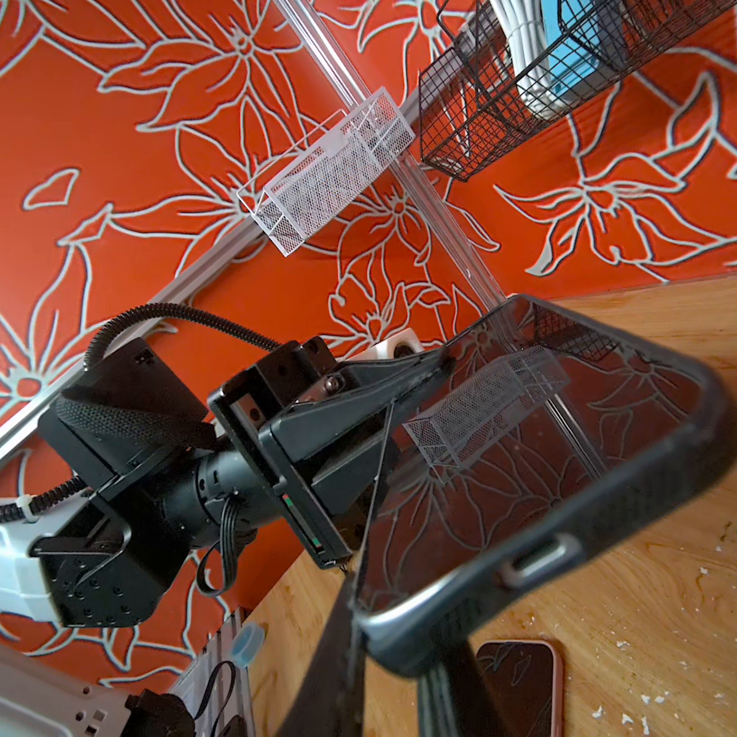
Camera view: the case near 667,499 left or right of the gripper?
right
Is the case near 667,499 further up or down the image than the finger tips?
up
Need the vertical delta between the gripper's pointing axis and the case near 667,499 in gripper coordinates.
up 46 mm
